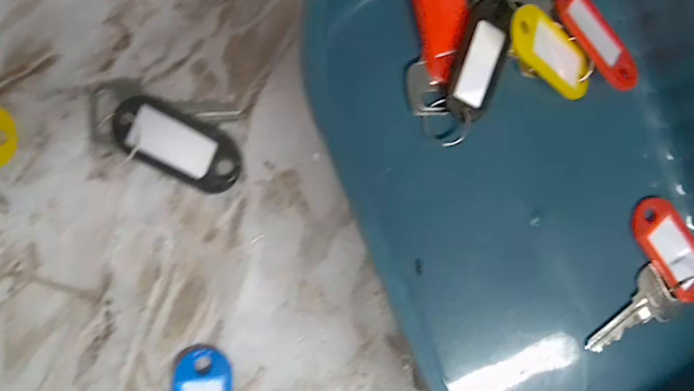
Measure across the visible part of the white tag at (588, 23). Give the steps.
True size ≈ 3.1 cm
Edges: (570, 0), (617, 61)
Size in the image = √((617 − 570)² + (61 − 0)²) = 77 px
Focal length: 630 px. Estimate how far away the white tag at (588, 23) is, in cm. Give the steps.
Depth = focal length × true size ÷ size in the image = 630 × 3.1 ÷ 77 = 25.4 cm
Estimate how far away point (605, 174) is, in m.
0.268
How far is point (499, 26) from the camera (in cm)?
24.8
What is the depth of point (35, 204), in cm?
22.0
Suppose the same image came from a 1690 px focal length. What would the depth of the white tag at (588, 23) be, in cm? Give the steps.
Depth = focal length × true size ÷ size in the image = 1690 × 3.1 ÷ 77 = 68.0 cm
